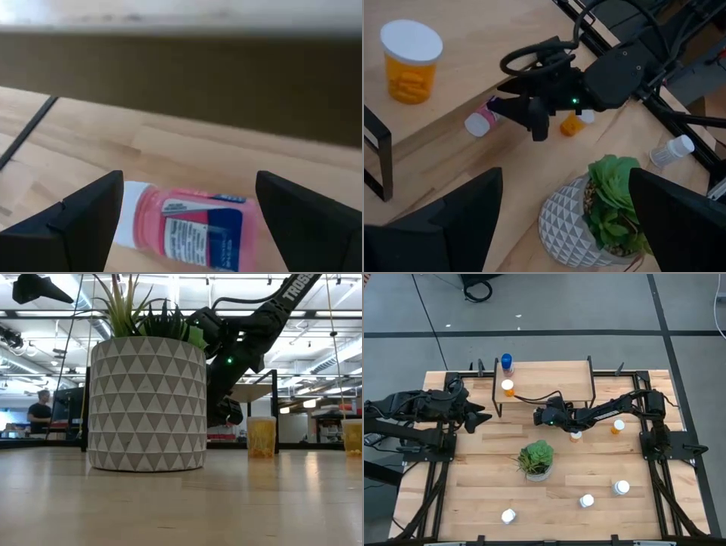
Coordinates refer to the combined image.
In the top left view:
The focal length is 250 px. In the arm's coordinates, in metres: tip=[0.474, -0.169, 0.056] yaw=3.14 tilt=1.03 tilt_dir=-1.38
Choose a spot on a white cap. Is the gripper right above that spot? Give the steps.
White cap: at (129, 215)
Spot straight below the gripper: (204, 201)
Error right in the image ~ -0.043 m
Error up in the image ~ -0.002 m
Image right, in the arm's axes = (cos(yaw), sin(yaw)) = (cos(3.14), sin(3.14)) = (-1.000, 0.002)
Image up, in the arm's axes = (-sin(yaw), cos(yaw)) = (-0.002, -1.000)
Move = error right * image right + error up * image up = -0.043 * (-1.000, 0.002) + (-0.002) * (-0.002, -1.000) = (0.043, 0.002) m
Target = tip + move = (0.474, -0.169) + (0.043, 0.002) = (0.517, -0.167) m
Length of the move = sqrt(0.043**2 + 0.002**2) = 0.043 m
Lined up (within 0.02 m)? 0.043 >= 0.02, so no
